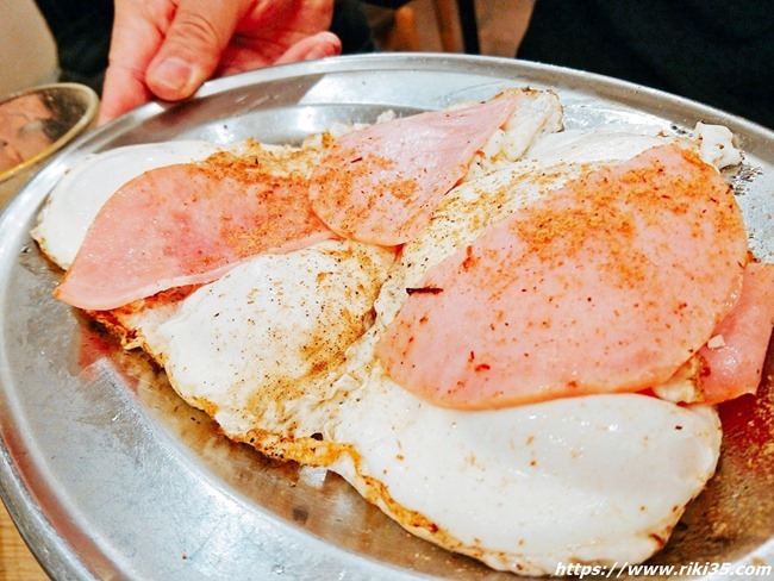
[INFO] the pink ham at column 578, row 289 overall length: 0.100m
